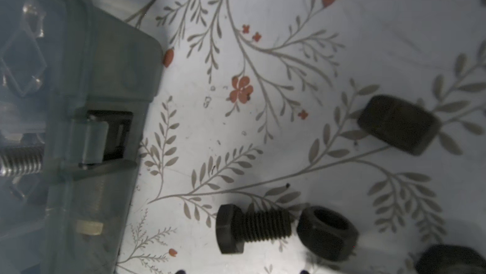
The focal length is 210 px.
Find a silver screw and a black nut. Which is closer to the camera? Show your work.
Silver screw: pixel (20, 165), depth: about 10.9 cm
Black nut: pixel (326, 233), depth: about 7.9 cm
Compare the depths: 7.9 < 10.9
Answer: black nut
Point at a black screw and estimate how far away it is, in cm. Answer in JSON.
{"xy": [252, 230], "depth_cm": 10.1}
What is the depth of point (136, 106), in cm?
11.5
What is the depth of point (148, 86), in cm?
11.3
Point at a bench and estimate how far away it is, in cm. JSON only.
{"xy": [277, 62], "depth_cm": 9.5}
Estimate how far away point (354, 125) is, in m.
0.087
